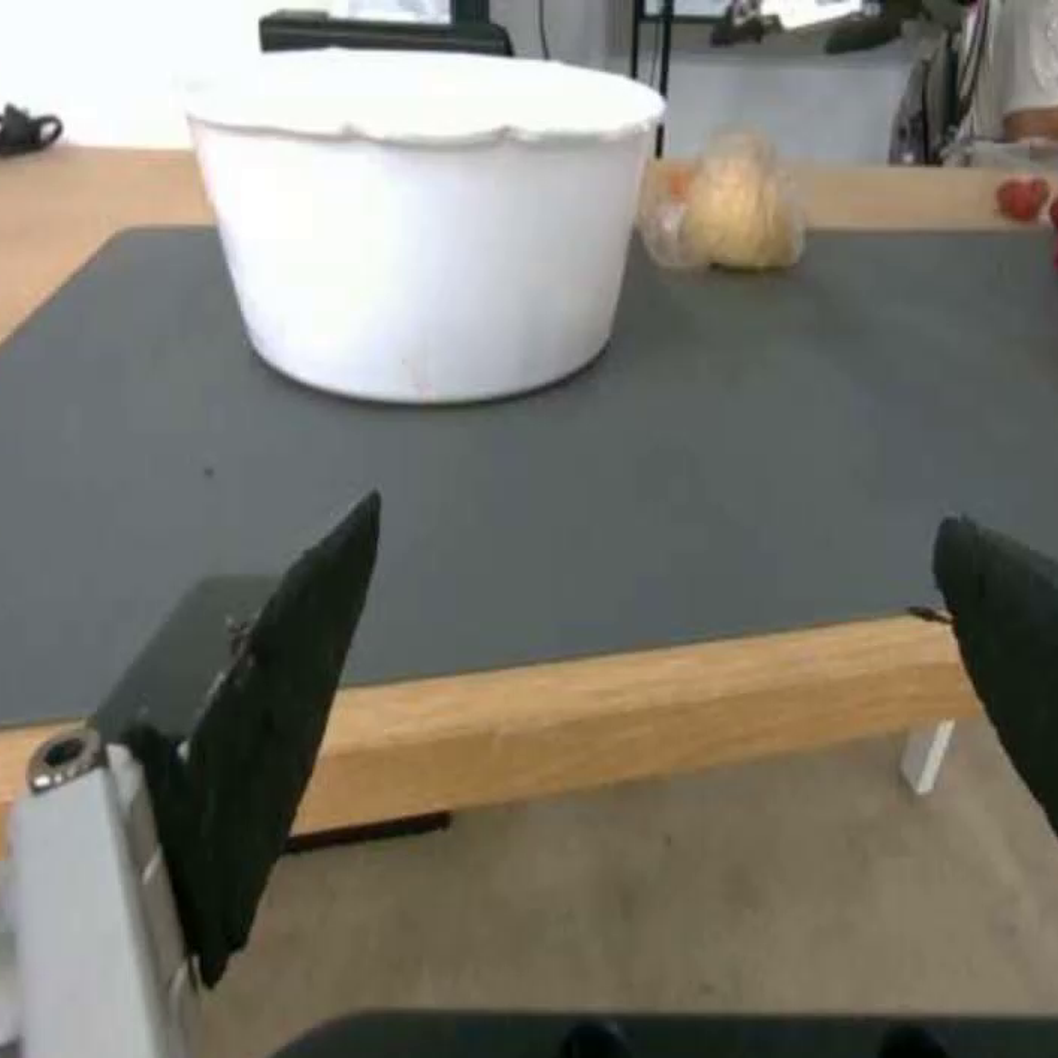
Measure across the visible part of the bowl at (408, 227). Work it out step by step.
True size ≈ 18.0 cm
Edge pixels: (217, 221), (631, 234)
Size in the image = sqrt((631 - 217)^2 + (234 - 221)^2) = 414 px
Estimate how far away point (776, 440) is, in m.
0.319
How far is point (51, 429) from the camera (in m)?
0.282
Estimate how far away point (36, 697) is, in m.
0.184
